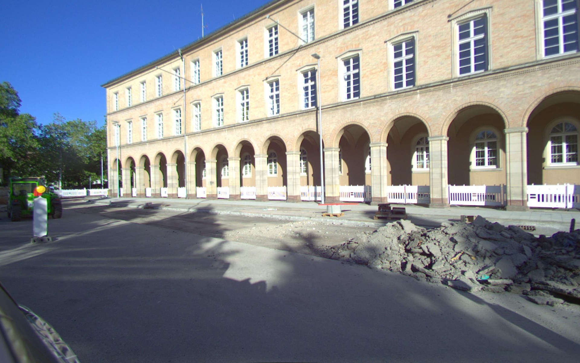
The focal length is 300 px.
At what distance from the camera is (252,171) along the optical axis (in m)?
27.3

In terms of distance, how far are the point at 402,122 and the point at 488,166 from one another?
5.08 meters

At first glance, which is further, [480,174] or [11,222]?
[480,174]

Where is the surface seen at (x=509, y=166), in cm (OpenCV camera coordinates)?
(948, -57, 1274)

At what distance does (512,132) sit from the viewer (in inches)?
498

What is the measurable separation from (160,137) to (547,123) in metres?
31.1

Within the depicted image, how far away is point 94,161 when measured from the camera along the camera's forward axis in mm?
58587

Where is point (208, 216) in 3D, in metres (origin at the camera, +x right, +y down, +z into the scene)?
(-4.26, 1.94, 16.73)

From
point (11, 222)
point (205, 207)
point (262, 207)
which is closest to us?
point (11, 222)

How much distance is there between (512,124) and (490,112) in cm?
354

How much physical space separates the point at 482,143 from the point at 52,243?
2201cm

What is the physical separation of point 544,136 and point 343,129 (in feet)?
31.8

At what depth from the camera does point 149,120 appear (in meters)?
32.0

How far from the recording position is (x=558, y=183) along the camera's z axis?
14091mm

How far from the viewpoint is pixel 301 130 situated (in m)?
19.9

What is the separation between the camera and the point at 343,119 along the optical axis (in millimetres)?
17876

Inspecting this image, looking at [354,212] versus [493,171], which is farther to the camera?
[493,171]

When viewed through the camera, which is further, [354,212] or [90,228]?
[354,212]

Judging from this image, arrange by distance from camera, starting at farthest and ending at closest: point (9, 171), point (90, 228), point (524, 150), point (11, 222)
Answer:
point (9, 171), point (11, 222), point (524, 150), point (90, 228)

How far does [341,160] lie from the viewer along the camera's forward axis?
21.5 m

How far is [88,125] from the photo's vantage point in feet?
171

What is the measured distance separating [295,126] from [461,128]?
972 cm

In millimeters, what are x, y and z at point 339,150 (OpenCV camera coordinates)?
(3335, -1826, 18762)
